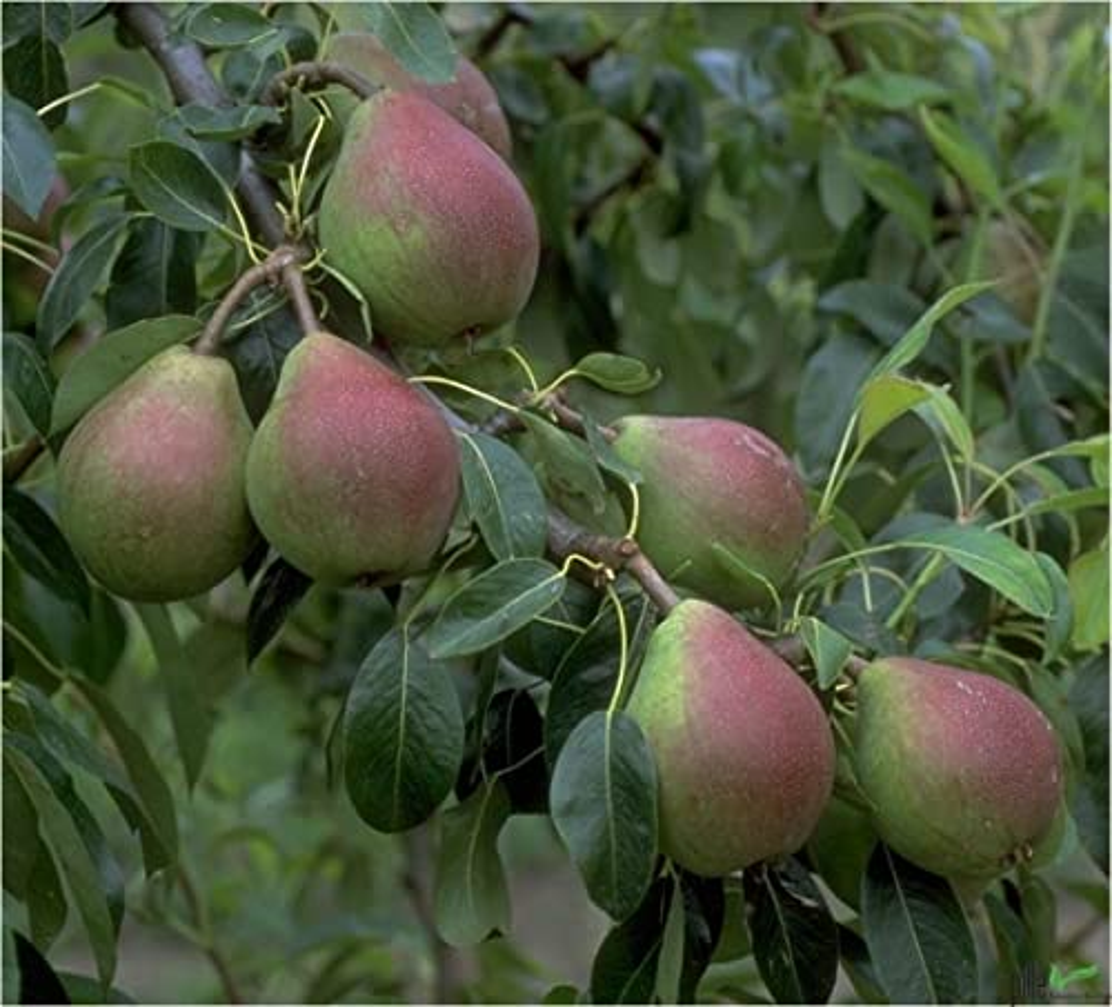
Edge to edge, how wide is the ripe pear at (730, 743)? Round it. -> 2 inches
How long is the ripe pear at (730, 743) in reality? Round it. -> 3 inches
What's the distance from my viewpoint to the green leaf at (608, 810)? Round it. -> 39 inches
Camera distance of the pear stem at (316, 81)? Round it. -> 45 inches
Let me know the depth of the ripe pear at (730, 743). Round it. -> 39 inches
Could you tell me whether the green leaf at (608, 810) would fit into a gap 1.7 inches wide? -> yes
